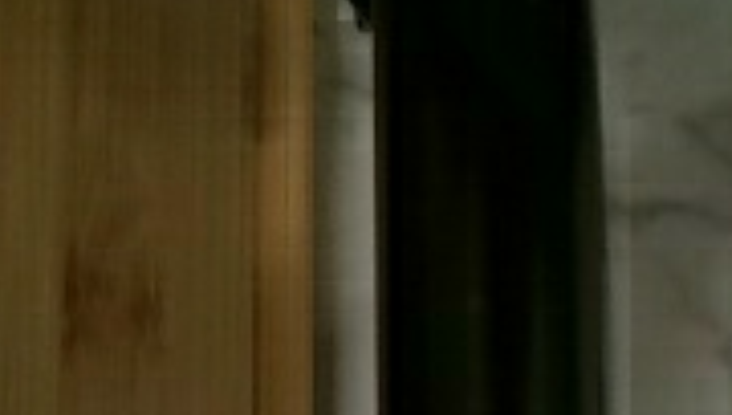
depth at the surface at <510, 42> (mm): 114
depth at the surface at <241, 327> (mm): 180
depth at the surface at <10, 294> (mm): 131
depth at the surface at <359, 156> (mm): 214
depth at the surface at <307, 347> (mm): 197
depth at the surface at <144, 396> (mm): 154
